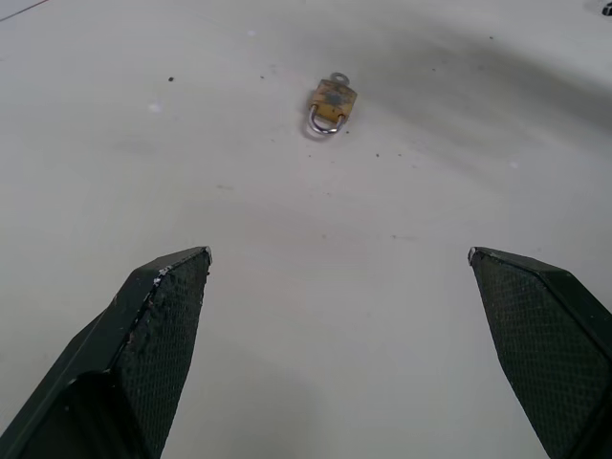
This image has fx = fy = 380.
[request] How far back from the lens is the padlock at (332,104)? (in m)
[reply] 0.208 m
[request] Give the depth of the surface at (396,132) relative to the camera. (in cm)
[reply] 22.1 cm
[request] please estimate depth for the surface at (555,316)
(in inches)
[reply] 2.7 in
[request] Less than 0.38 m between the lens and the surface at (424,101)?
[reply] yes
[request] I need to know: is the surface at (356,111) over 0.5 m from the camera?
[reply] no
